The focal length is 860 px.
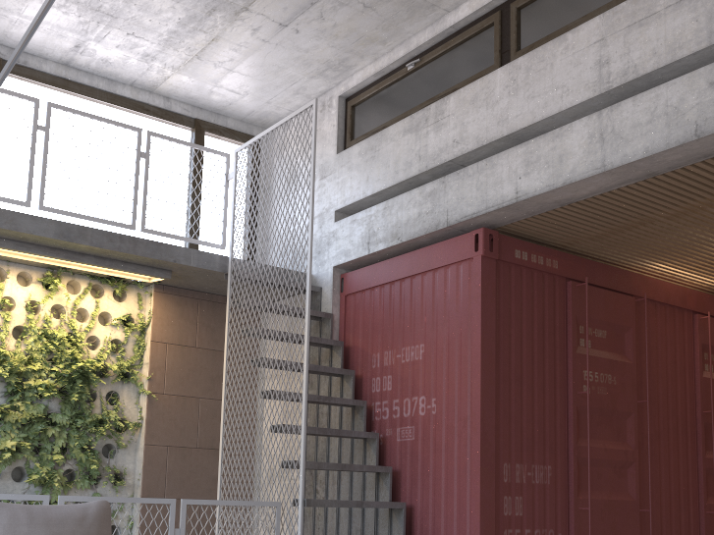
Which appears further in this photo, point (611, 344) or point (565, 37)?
point (611, 344)

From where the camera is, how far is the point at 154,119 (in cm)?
906

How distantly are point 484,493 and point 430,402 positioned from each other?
94 centimetres

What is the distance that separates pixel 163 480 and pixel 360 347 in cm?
230

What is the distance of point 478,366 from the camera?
21.8 feet

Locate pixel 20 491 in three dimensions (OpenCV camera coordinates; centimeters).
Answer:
(-300, 198, 742)

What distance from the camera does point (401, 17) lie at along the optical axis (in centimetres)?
768

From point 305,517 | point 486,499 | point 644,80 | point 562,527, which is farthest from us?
point 305,517

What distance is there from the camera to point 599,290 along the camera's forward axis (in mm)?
7656

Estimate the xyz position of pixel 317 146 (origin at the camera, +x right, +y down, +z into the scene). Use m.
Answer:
(-0.40, -1.21, 8.95)

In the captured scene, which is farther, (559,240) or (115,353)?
(115,353)

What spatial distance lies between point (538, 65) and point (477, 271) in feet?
5.17

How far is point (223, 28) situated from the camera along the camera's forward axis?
311 inches

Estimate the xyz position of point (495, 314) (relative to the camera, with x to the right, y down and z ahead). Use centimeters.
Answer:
(109, 38, 683)

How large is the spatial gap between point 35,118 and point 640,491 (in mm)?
6104

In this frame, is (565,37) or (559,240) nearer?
(565,37)

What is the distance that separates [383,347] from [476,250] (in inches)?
46.5

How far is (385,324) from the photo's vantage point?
7698 mm

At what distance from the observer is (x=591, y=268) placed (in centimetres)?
767

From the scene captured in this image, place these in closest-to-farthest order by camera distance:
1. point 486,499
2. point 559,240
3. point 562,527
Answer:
1. point 486,499
2. point 562,527
3. point 559,240

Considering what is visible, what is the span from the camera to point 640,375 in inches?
310

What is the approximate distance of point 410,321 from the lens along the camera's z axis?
24.4 feet

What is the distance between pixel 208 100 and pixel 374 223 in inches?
100.0
